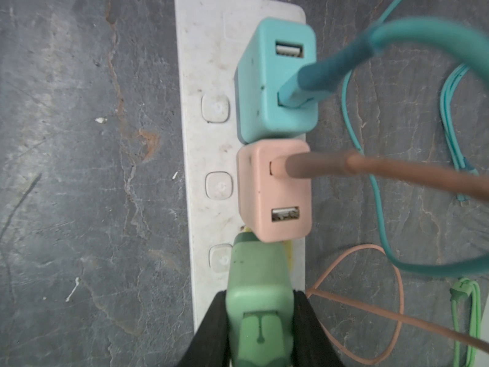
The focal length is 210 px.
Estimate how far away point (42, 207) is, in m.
0.12
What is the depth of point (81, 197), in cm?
12.8
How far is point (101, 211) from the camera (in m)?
0.13
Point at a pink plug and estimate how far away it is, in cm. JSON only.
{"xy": [274, 200], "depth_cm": 8.5}
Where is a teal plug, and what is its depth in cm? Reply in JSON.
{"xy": [280, 49], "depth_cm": 8.1}
